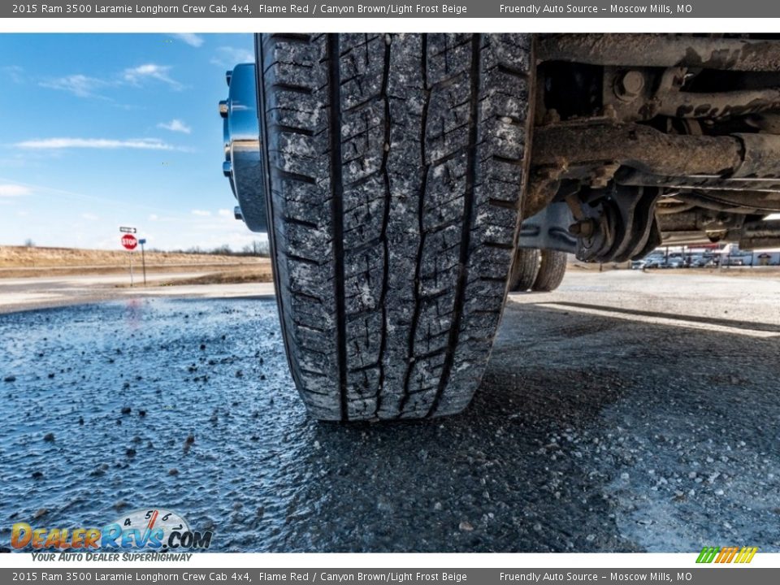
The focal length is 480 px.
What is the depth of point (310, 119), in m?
0.561
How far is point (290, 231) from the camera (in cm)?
59.9
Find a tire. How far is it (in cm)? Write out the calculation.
Position in the image: (392, 213)
Edges: (383, 418), (399, 37)
Size in the image = √((399 - 383)² + (418 - 37)²) = 381 px
True size ≈ 47.0 cm
Depth = focal length · true size / size in the image = 480 · 47.0 / 381 = 59.2 cm
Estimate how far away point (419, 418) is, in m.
0.781
